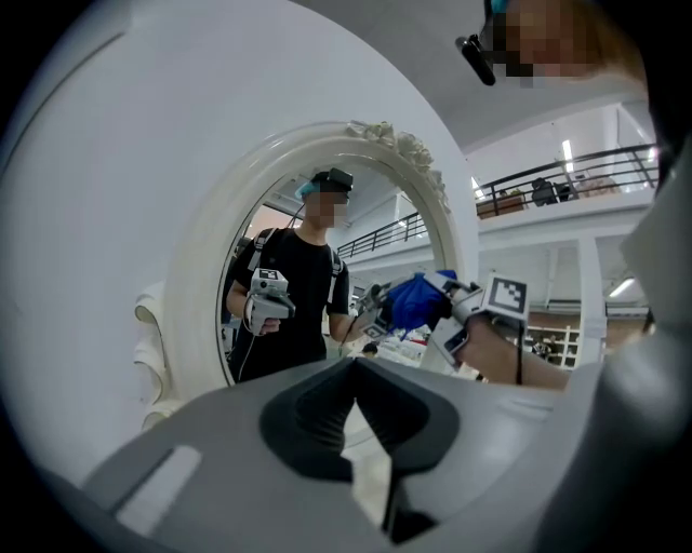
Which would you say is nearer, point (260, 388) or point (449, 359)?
point (260, 388)

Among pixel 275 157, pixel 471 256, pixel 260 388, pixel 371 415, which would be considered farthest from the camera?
pixel 471 256

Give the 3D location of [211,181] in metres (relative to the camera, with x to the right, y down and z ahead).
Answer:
(-0.152, -0.106, 0.133)

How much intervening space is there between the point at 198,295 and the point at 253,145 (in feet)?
0.61

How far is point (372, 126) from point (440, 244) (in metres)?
0.31

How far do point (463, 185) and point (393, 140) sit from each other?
0.49 metres

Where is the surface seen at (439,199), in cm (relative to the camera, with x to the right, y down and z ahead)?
(21.2, -18.3, 33.1)

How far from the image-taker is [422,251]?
9.749ft

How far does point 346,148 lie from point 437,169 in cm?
22.1

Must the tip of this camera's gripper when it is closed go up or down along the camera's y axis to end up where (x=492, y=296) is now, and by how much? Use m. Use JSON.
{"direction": "up", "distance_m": 0.027}

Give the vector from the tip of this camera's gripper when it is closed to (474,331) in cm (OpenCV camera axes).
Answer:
(16.9, 2.3, 8.1)

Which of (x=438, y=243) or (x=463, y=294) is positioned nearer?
(x=463, y=294)

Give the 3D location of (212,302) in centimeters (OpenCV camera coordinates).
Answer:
(-15.1, 2.9, 14.9)

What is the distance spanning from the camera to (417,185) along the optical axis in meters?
0.33

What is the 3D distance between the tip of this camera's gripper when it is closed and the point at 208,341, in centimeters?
16.7

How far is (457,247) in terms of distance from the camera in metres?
0.36

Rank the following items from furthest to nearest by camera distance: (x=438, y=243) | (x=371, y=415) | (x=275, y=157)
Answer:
(x=438, y=243), (x=275, y=157), (x=371, y=415)

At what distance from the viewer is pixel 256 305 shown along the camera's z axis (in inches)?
13.59

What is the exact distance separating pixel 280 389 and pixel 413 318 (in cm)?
27.7

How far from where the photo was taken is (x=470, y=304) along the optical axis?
0.20 meters

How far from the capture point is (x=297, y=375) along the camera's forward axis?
0.08 meters

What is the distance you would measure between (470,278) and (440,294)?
12.94 inches

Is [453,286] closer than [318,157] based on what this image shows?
No

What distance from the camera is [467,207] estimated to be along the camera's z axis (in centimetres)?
52.4

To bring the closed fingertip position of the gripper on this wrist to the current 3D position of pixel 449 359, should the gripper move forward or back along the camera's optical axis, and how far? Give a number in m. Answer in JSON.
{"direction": "forward", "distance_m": 0.085}

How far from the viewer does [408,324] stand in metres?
0.29

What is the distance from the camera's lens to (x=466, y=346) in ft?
0.63
